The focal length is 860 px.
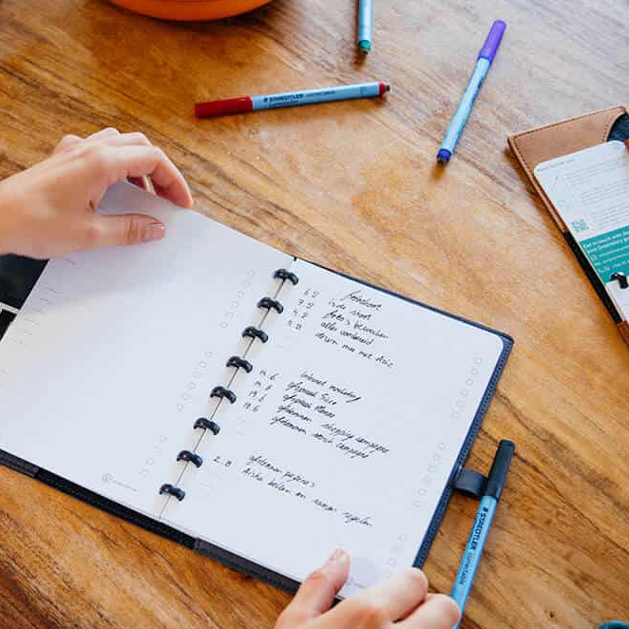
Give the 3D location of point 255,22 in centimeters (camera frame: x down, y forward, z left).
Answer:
(-34, 100, 7)

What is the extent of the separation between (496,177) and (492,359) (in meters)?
0.21

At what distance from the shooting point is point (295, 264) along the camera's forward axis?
0.86m

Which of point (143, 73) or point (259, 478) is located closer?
point (259, 478)

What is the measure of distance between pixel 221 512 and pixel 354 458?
0.42 feet

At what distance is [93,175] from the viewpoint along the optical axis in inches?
33.0

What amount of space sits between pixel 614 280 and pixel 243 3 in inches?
19.5

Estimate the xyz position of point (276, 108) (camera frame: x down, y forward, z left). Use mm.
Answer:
(-230, 951, 43)

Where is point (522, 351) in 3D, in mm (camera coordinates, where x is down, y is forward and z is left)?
(36, 841, -203)

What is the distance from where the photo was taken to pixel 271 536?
756 millimetres

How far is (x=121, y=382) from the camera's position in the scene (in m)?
0.81

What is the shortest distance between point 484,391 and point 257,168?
0.34 metres

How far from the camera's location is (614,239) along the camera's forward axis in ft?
2.88

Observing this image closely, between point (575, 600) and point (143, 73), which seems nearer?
point (575, 600)

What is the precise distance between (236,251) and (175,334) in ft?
0.35

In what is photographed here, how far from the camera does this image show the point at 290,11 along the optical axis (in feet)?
3.28

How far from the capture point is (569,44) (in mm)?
984

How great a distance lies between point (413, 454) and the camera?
2.58ft

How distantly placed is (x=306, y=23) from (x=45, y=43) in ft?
1.00

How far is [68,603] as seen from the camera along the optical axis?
0.75 metres

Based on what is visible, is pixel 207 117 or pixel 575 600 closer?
pixel 575 600
